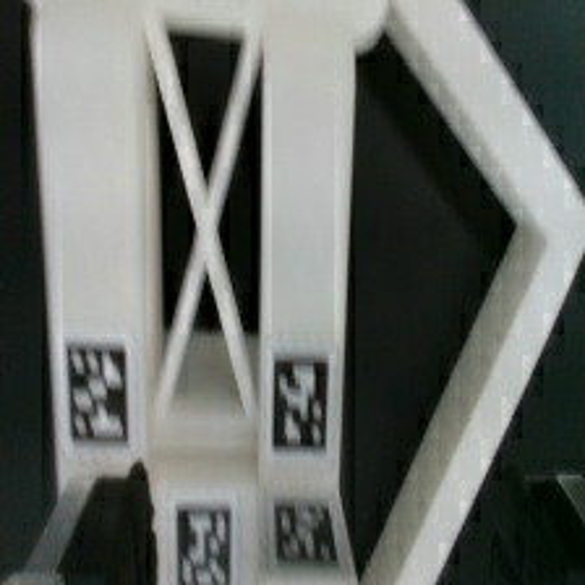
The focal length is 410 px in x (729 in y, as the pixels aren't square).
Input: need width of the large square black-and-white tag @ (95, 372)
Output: 0.019 m
